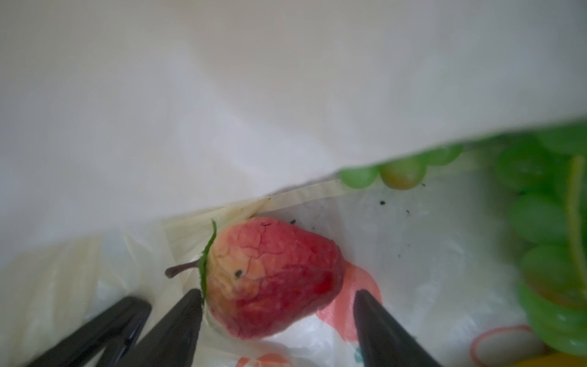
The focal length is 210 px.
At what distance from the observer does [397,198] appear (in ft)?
0.344

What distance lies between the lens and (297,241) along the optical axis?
3.72 inches

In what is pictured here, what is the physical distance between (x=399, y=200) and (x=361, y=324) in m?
0.057

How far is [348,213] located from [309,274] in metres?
0.038

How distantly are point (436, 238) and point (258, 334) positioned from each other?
9.6 cm

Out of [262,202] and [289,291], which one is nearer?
[289,291]

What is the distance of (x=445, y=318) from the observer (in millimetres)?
107

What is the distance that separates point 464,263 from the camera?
4.04 inches

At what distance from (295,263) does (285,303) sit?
0.015 m

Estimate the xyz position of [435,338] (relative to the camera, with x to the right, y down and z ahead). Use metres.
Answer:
(0.083, 0.077, 0.109)

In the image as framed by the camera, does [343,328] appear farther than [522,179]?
Yes

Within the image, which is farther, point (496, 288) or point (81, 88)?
point (81, 88)

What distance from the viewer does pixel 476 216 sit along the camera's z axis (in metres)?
0.099

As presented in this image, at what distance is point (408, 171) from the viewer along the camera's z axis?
0.280 ft

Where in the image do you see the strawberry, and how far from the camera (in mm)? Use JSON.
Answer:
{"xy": [273, 273], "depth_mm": 85}

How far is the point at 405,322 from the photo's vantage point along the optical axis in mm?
111

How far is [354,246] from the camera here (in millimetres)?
112

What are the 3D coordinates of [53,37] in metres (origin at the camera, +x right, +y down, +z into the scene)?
(-0.152, -0.092, 0.137)
